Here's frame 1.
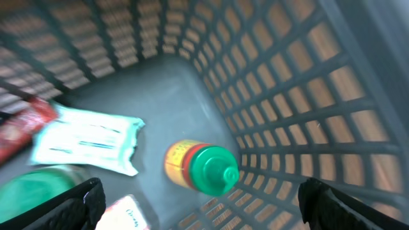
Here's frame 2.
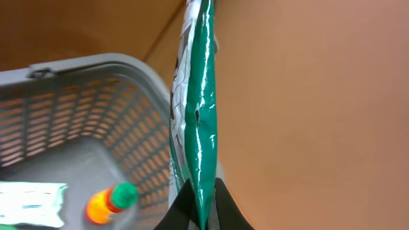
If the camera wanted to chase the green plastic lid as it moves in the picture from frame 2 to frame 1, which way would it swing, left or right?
right
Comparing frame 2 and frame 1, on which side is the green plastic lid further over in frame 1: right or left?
right
